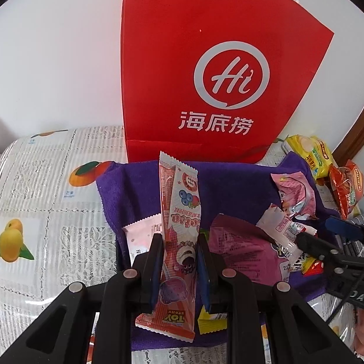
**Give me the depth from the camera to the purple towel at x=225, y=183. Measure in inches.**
10.1 inches

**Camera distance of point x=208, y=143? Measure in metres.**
0.238 metres

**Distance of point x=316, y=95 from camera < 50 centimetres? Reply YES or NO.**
YES

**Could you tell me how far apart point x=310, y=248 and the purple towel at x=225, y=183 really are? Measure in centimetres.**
15.2 centimetres

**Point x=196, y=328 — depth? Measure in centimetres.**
12.2 centimetres

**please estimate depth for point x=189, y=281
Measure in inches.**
3.8 inches

